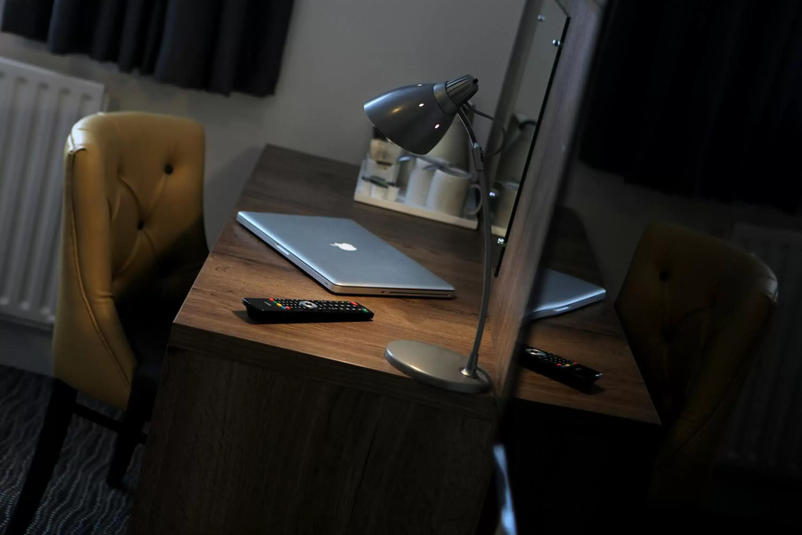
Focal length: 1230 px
Need to know how long the black remote control at <305, 310> is before moving on. Report lengths in m. About 0.16 m
Need to know how long the silver laptop at <344, 255> is before moving on. Report lengths in m. About 0.34 m
Need to know how long the desk lamp is before moving on. Report lengths in m. About 0.37 m
Which has the lower depth value, the black remote control at <305, 310> or the silver laptop at <344, 255>? The black remote control
Width of the desk lamp greater than 0.3 m? No
What distance separates the black remote control at <305, 310> from the silver laptop at <344, 255> in m? About 0.26 m
How far apart are the desk lamp at <420, 136> and the white mug at <419, 182> in real space, point to point in m? About 0.80 m
